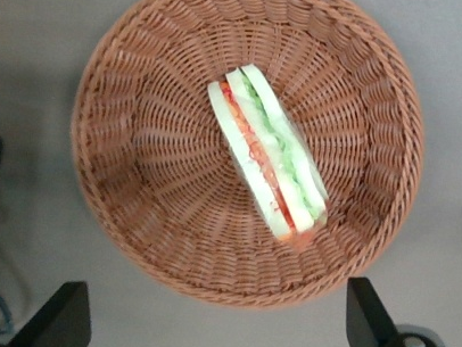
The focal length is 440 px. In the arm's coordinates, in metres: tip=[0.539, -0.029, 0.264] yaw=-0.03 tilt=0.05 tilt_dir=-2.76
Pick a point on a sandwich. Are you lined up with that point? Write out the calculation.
Sandwich: at (267, 153)
Spot straight below the gripper: (269, 172)
Gap right in the picture ≈ -0.001 m
Gap up in the picture ≈ 0.012 m
Picture right, in the arm's axes = (cos(yaw), sin(yaw)) = (cos(-0.03), sin(-0.03)) = (1.000, -0.030)
Picture up, in the arm's axes = (-sin(yaw), cos(yaw)) = (0.030, 1.000)
Move = gap right × picture right + gap up × picture up = -0.001 × (1.000, -0.030) + 0.012 × (0.030, 1.000) = (-0.001, 0.012) m
New position = tip + move = (0.539, -0.029) + (-0.001, 0.012) = (0.538, -0.017) m
Length of the move = √((-0.001)² + 0.012²) = 0.012 m
Lined up (within 0.02 m)? 0.012 < 0.02, so yes
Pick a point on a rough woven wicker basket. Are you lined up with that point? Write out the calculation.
Rough woven wicker basket: at (174, 145)
Spot straight below the gripper: (269, 172)
Gap right in the picture ≈ -0.092 m
Gap up in the picture ≈ 0.002 m
Picture right, in the arm's axes = (cos(yaw), sin(yaw)) = (cos(-0.03), sin(-0.03)) = (1.000, -0.030)
Picture up, in the arm's axes = (-sin(yaw), cos(yaw)) = (0.030, 1.000)
Move = gap right × picture right + gap up × picture up = -0.092 × (1.000, -0.030) + 0.002 × (0.030, 1.000) = (-0.092, 0.005) m
New position = tip + move = (0.539, -0.029) + (-0.092, 0.005) = (0.447, -0.024) m
Length of the move = √((-0.092)² + 0.005²) = 0.092 m
Lined up (within 0.02 m)? 0.092 ≥ 0.02, so no
